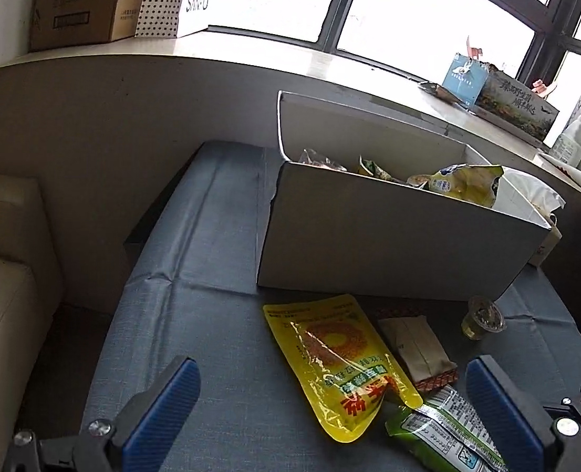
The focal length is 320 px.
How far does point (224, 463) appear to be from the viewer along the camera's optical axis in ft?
0.518

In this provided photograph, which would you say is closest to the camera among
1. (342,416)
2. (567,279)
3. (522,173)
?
(342,416)

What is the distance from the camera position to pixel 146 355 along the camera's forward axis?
8.01 inches

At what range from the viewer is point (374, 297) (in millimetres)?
296

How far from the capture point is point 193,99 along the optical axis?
458 millimetres

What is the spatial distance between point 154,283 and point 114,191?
39.1cm

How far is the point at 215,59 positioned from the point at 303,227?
13.44 inches

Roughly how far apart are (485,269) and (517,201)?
4.22 inches

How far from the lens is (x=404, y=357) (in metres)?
0.232

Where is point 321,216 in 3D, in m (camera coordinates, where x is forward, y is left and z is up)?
(0.235, -0.023, 0.014)

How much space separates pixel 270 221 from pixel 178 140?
347 mm

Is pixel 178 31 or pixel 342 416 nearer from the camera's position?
pixel 342 416

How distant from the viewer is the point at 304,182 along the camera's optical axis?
21.7 cm

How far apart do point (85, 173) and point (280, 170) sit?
1.671 feet

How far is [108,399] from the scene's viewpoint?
0.560 ft

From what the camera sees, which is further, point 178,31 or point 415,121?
point 178,31

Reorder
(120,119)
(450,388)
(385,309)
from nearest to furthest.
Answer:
(450,388) < (385,309) < (120,119)

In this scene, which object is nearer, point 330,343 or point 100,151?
point 330,343

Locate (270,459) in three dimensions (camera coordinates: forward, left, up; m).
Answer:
(0.166, 0.017, -0.137)

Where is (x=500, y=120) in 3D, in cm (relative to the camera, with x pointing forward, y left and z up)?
(73.4, -57.8, 34.6)

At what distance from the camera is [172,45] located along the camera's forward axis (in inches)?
19.67

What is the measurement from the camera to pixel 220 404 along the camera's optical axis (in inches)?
7.44

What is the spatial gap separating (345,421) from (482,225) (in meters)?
0.200
